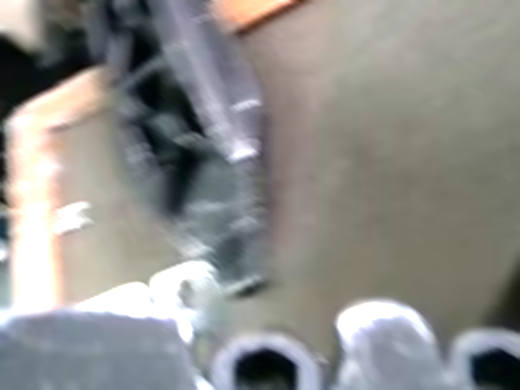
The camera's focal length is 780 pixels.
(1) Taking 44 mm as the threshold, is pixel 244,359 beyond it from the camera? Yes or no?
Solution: Yes.
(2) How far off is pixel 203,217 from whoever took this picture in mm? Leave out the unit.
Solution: 140
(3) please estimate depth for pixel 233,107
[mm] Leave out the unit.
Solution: 136
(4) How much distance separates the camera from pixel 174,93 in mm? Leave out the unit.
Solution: 148
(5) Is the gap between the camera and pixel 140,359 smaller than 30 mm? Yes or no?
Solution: No.
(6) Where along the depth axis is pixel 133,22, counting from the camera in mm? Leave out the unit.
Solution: 157
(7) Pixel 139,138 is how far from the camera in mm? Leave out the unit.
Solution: 163
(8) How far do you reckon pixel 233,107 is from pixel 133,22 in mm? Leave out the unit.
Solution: 36
